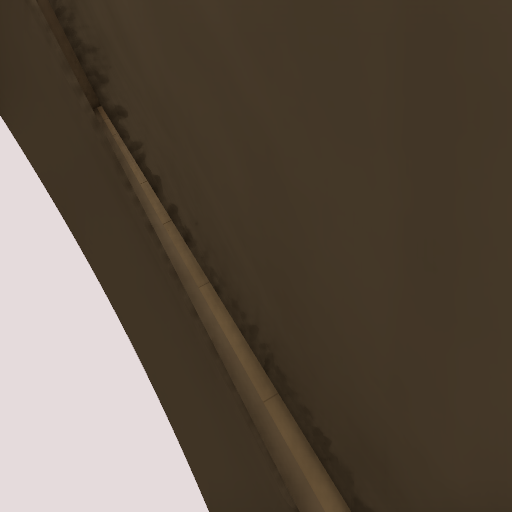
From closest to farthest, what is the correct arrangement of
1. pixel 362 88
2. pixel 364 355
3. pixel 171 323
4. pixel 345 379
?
pixel 171 323, pixel 362 88, pixel 364 355, pixel 345 379

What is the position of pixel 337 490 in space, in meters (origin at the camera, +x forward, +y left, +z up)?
(0.928, -0.189, -0.544)

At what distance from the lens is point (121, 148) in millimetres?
3141

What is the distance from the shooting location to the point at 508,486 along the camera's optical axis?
0.661 feet

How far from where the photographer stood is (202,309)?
1509 millimetres

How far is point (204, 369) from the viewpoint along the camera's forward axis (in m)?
0.067

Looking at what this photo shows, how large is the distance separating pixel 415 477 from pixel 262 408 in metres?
0.844

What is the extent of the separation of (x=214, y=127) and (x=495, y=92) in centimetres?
31.8

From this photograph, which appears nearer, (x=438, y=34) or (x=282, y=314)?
(x=438, y=34)

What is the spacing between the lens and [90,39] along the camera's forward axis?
1.314m

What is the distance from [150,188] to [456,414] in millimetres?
2402

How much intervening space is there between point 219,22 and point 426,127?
0.182 metres

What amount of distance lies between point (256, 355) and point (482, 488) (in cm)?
102.3

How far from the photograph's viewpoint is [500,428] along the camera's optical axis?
0.601 ft

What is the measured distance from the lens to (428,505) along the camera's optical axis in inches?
13.41

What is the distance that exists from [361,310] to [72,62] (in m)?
4.723

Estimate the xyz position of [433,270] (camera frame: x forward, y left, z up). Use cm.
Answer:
(17.3, -7.7, -0.6)

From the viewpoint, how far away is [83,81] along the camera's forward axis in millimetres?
4201

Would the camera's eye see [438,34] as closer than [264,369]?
Yes

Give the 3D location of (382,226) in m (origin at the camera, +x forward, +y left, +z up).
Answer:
(0.194, -0.061, 0.014)

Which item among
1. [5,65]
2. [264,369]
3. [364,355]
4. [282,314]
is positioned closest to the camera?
[5,65]

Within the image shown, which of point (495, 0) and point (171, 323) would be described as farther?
point (495, 0)

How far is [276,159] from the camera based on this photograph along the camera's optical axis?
28.2 centimetres
